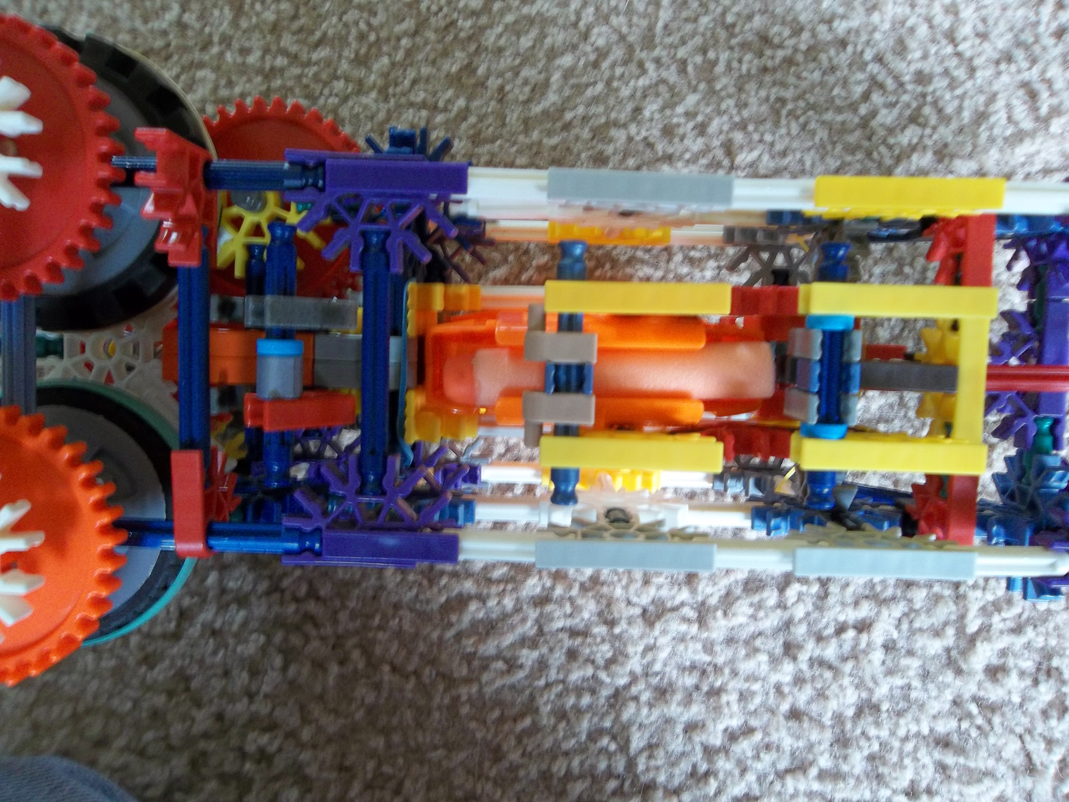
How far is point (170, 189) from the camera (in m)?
0.162
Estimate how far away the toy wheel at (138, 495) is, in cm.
19.4
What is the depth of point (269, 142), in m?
0.199
